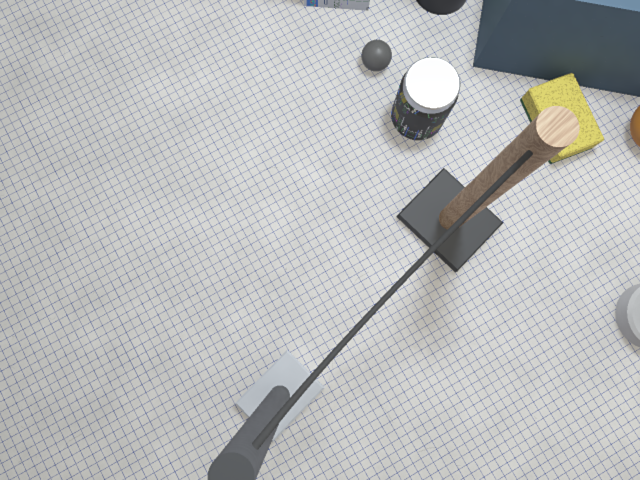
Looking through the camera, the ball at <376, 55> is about 28 inches away.
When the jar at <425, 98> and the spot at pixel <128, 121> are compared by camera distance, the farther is the spot at pixel <128, 121>.
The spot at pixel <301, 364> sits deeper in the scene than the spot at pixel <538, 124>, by 11 inches.
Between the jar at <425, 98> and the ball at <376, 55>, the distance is 5 inches.
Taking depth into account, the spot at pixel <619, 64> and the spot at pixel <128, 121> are 24 inches apart.
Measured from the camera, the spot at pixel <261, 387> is 26 inches away.
